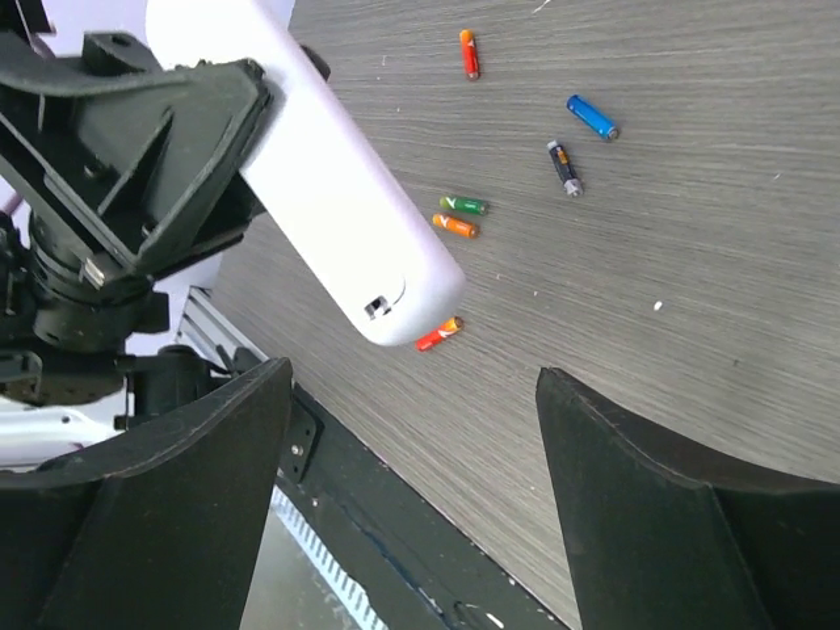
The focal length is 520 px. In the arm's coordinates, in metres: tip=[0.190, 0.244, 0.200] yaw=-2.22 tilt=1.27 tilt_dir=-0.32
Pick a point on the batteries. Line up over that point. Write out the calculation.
Batteries: pixel (591, 116)
Where the gripper would land: (664, 408)
Gap right in the picture ~ -0.018 m
Gap up in the picture ~ 0.179 m
Picture right, in the arm's axes = (cos(yaw), sin(yaw)) = (cos(-2.22), sin(-2.22)) = (-0.605, -0.797)
Picture up, in the arm's axes = (-sin(yaw), cos(yaw)) = (0.797, -0.605)
Move = gap right * picture right + gap up * picture up = -0.018 * (-0.605, -0.797) + 0.179 * (0.797, -0.605) = (0.154, -0.094) m
New position = tip + move = (0.190, 0.244) + (0.154, -0.094) = (0.344, 0.150) m
Distance to move = sqrt(0.154**2 + (-0.094)**2) = 0.180 m
Lined up before moving (within 0.02 m)? 0.180 >= 0.02, so no
